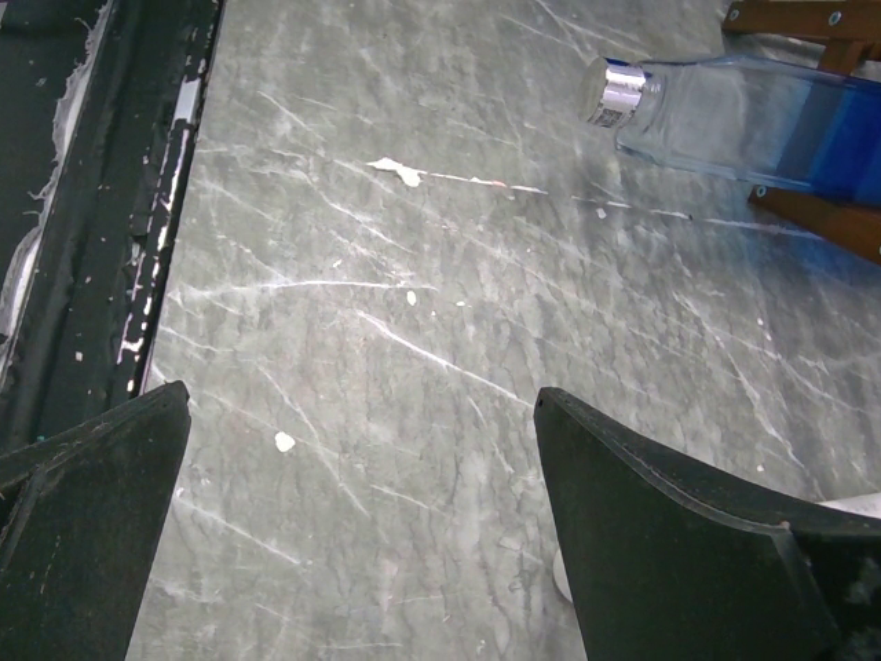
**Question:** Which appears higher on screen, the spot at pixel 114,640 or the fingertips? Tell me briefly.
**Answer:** The fingertips are higher in the camera image.

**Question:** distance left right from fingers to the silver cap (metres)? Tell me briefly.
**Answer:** Around 0.127 m right.

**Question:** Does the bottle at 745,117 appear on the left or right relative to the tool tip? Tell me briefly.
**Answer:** Right, I think.

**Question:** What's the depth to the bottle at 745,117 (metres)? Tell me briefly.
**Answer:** Maybe 0.316 m.

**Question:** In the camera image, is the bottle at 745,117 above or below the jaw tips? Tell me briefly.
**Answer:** In the camera image, the bottle at 745,117 is above the jaw tips.

